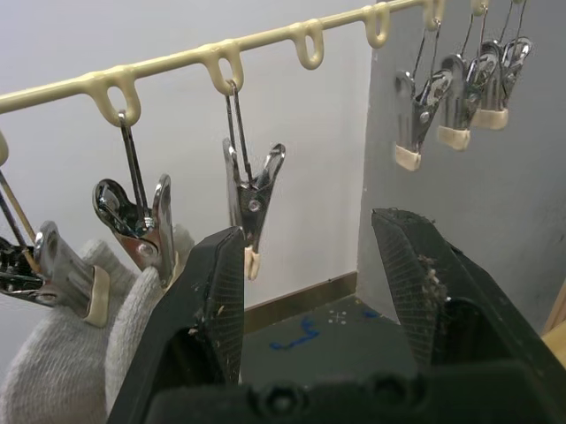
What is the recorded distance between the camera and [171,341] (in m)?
0.063

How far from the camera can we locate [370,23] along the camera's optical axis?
0.202 metres

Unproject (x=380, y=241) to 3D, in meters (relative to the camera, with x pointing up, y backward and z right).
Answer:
(-0.010, -0.102, 0.028)

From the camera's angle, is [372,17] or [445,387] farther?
[372,17]

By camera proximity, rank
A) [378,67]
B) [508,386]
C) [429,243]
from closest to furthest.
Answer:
[508,386]
[429,243]
[378,67]

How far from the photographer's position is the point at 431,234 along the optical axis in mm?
80

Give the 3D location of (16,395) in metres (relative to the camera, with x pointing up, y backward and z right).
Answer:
(-0.078, -0.143, -0.111)

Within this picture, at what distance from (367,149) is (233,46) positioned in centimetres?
80.3

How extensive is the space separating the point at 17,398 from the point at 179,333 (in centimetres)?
13.3

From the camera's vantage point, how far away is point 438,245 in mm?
76

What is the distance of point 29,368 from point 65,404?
0.073ft

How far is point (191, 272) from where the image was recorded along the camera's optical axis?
7.7 cm

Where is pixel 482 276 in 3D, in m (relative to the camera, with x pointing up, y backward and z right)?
(-0.014, -0.069, 0.040)

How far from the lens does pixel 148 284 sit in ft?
0.544

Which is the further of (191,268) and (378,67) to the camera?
(378,67)

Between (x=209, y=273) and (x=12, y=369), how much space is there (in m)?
0.132

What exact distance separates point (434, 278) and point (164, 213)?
0.115 metres

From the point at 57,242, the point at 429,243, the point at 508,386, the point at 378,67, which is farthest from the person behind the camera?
the point at 378,67

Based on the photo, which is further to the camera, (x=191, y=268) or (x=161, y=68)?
(x=161, y=68)

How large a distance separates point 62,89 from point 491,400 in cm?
18.3

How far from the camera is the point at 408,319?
0.080 metres

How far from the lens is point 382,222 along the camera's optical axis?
0.097 meters

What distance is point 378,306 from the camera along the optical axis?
3.451ft
